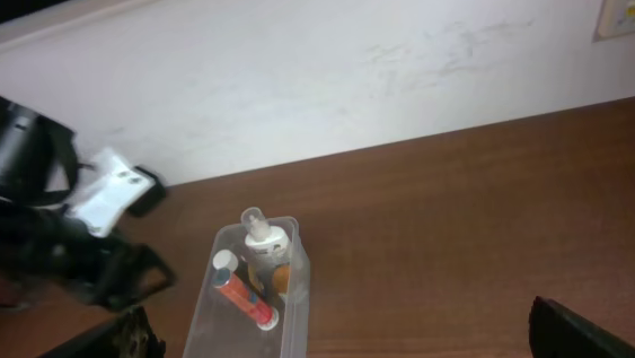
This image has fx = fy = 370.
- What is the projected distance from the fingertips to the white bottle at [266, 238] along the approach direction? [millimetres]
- 379 mm
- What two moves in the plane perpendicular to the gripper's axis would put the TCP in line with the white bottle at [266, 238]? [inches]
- Left 3.4 in / down 8.2 in
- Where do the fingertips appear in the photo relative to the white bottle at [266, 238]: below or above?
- Below
